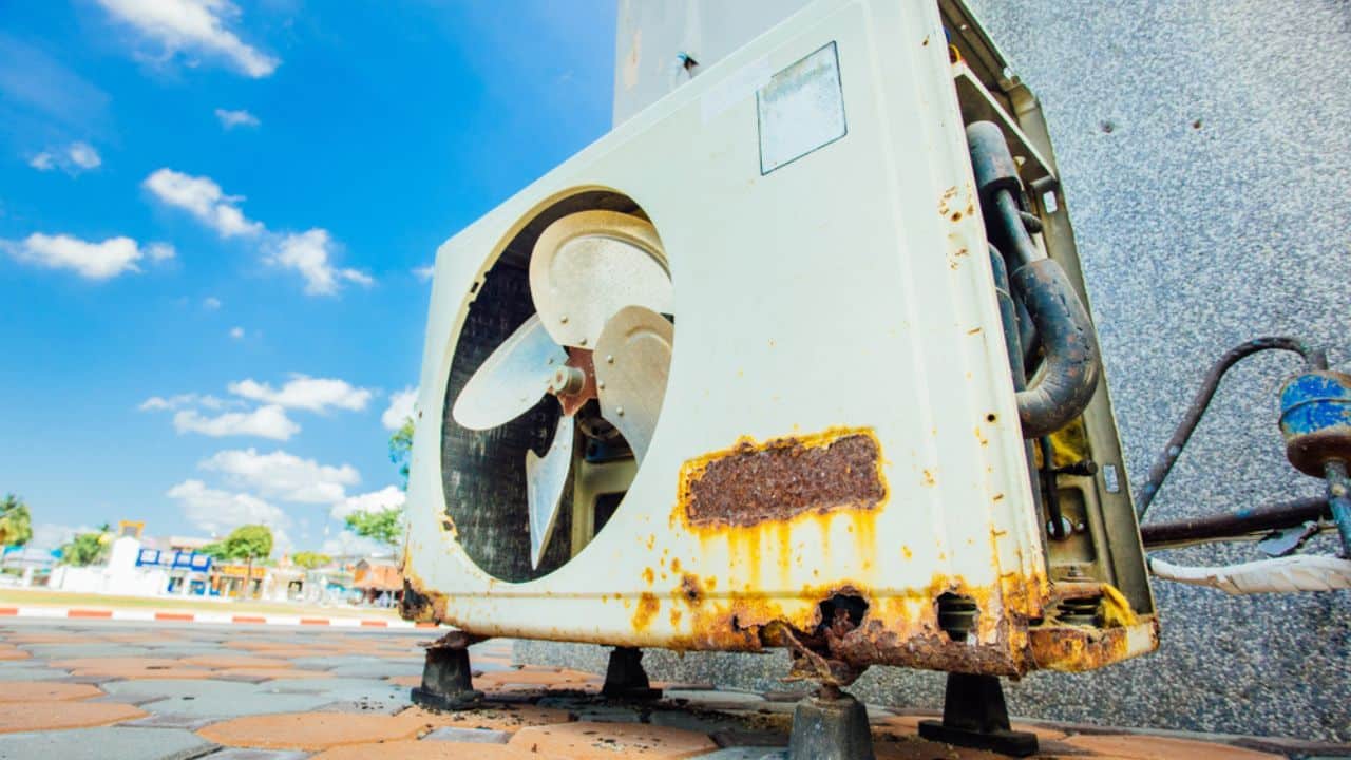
| the insulated pipe near <1036, 292> distance from viewpoint | 0.623 meters. |
| camera depth of the white label sticker near <801, 110> | 0.648 meters. |
| relative depth the fan blade near <633, 372> wrt the paving stone near <308, 729> | 0.155 meters. |
| true distance the white label sticker near <801, 110> to the paving stone near <308, 729> | 0.667 meters. |
| farther from lens, the surface at <961, 622> or the surface at <1332, 436> | The surface at <1332, 436>. |
| the surface at <944, 342> distance from lens | 0.528 meters. |
